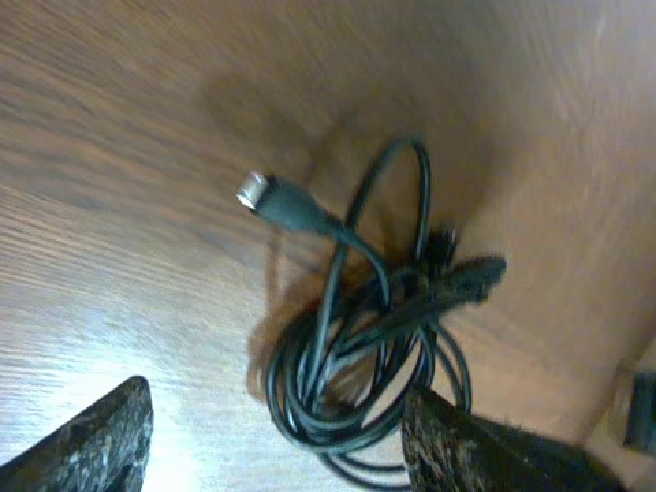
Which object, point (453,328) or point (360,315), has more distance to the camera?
point (453,328)
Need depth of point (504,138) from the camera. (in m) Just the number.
0.286
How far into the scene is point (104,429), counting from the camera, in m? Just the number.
0.065
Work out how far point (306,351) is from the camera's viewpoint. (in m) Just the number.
0.226
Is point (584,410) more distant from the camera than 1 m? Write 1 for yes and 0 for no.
0
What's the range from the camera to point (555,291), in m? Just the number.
0.440
